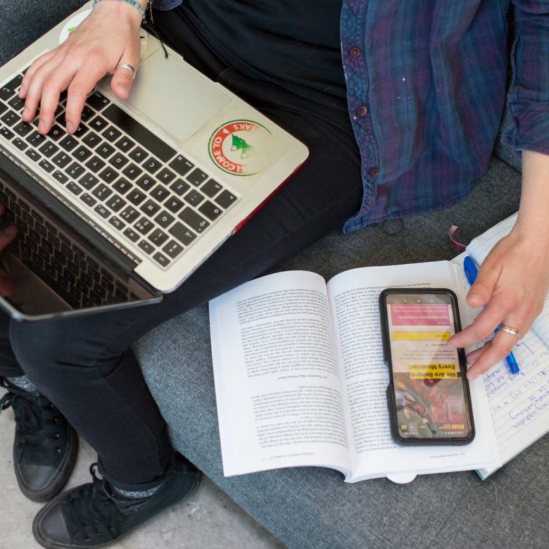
Depth comparison of the black sneaker at pixel x=108, y=510 and the open textbook at pixel x=324, y=377: the farther is the black sneaker.
The distance from the camera to the book page at pixel x=376, y=375 is 952 mm.
Measured from the camera, the smartphone is 943 mm away.
The image puts the black phone case at a depth of 941 mm.
The blue pen sits 1003 mm from the camera.
Seen from the camera, pixel x=492, y=341 lies at a depth of 907 mm.
